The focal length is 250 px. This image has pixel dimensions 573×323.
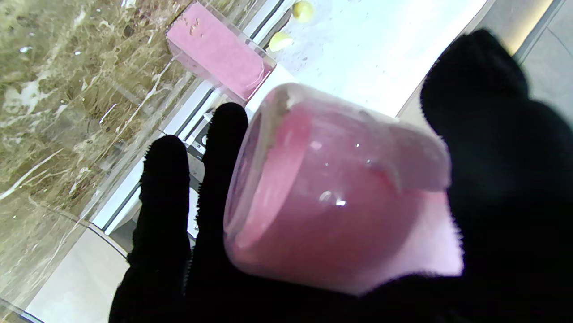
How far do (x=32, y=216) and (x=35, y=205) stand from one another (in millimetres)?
24

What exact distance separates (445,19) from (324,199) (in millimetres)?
602

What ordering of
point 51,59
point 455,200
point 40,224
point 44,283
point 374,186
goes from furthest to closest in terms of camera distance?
point 44,283 > point 40,224 > point 51,59 > point 374,186 > point 455,200

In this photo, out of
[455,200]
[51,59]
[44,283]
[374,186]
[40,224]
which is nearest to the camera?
[455,200]

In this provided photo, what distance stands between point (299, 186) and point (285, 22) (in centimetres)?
50.5

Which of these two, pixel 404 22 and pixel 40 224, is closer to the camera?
pixel 40 224

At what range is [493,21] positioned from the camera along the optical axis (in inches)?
19.58

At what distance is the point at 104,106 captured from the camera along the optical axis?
0.234 m

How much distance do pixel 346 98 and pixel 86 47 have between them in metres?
0.430

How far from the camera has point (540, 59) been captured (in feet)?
1.677

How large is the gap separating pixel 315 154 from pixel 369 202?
0.024 metres

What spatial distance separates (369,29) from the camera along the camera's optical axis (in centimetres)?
48.5

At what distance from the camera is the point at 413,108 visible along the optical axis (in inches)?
20.01

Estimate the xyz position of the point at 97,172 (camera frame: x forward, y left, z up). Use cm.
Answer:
(33.1, 24.6, -1.6)

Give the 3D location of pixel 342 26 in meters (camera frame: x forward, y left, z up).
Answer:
(0.485, -0.128, 0.266)

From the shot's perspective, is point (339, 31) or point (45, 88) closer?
point (45, 88)

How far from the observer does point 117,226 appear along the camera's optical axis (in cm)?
49.5

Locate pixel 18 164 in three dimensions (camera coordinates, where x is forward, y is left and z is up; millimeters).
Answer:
(182, 197, -3)

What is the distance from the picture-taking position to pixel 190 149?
19.51 inches

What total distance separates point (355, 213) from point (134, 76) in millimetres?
259

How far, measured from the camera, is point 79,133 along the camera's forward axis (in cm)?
22.8

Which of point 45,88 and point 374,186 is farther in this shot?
point 45,88

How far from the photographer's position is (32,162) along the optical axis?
7.74 inches
